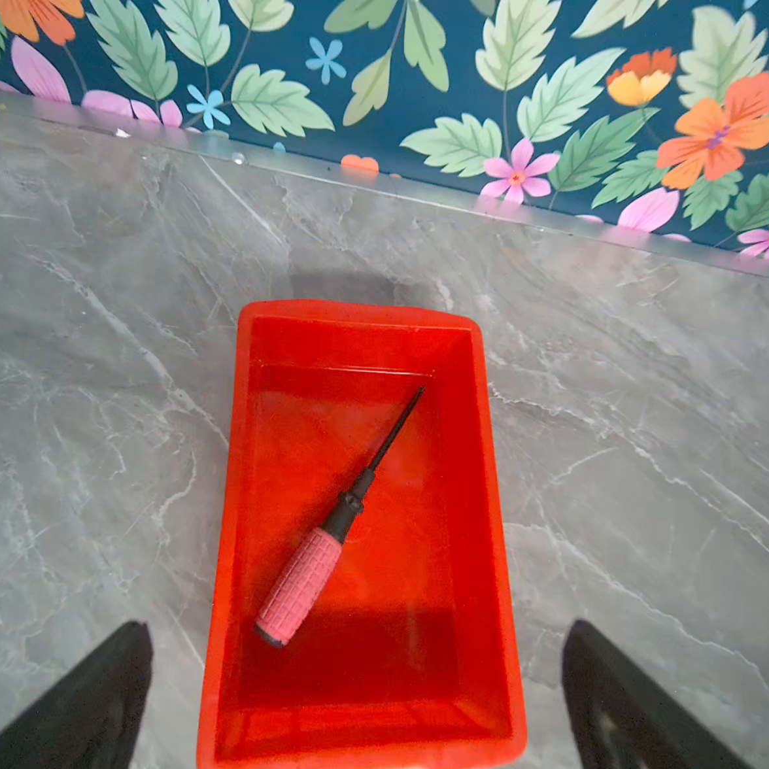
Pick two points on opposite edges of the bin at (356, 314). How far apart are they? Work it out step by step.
Real size ≈ 13.1 cm
Opposite edges: (220, 542), (504, 542)
Apparent size = 504 - 220 = 284 px
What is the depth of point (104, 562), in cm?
23.7
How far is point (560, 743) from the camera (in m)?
0.24
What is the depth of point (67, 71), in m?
0.34
